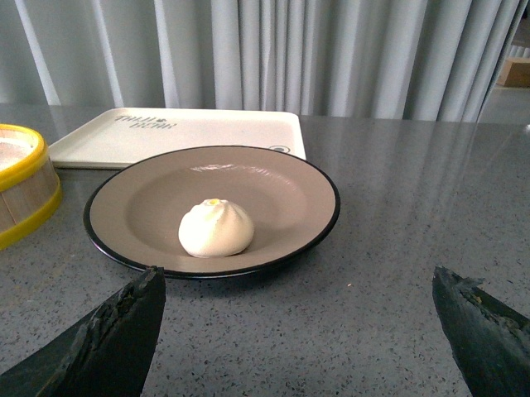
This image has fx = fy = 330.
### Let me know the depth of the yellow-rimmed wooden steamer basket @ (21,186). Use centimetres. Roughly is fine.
It's roughly 31 cm from the lens.

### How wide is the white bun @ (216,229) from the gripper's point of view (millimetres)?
My estimate is 56 mm.

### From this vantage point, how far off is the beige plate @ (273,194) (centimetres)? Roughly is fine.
35 cm or so.

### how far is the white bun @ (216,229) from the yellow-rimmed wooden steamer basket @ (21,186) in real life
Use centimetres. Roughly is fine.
The distance is about 22 cm.

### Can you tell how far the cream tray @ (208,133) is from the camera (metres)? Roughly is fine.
Close to 0.60 m.

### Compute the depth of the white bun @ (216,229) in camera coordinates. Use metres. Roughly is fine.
I'd say 0.24 m.

